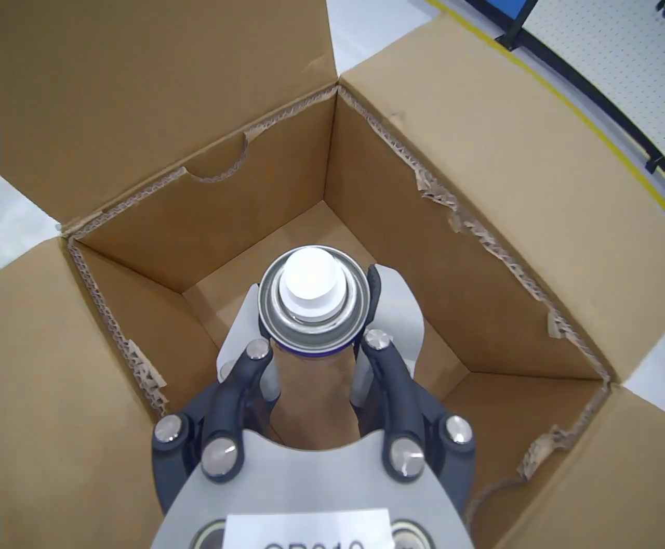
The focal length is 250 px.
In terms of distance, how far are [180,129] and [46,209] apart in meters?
0.093

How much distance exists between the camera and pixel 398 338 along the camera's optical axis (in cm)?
9.2

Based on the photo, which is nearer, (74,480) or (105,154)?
(74,480)

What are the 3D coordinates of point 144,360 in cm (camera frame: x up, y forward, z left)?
(-4.7, 14.6, 10.3)

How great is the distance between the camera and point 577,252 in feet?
0.509

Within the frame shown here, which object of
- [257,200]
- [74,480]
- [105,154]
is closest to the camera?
[74,480]

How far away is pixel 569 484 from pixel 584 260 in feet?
0.452

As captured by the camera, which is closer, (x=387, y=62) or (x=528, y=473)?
(x=528, y=473)

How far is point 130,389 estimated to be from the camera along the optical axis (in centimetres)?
12.7

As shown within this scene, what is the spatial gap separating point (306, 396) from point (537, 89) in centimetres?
35.2

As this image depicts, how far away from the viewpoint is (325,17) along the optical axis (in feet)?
0.530

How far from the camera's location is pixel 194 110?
15.5cm

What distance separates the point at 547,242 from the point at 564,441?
0.126 meters

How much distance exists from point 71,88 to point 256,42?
107mm

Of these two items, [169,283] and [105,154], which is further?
[169,283]

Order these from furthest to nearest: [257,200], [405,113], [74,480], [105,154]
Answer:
1. [257,200]
2. [405,113]
3. [105,154]
4. [74,480]

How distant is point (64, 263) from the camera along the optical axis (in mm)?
144

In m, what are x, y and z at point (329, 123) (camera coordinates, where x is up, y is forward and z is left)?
(0.145, 0.225, -0.008)

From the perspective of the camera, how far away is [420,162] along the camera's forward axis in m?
0.182

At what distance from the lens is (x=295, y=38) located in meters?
0.160

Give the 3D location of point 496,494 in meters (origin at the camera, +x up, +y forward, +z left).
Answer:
(-0.134, 0.148, -0.111)

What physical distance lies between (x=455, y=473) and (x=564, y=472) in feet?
0.481

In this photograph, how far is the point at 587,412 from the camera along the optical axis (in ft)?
0.483
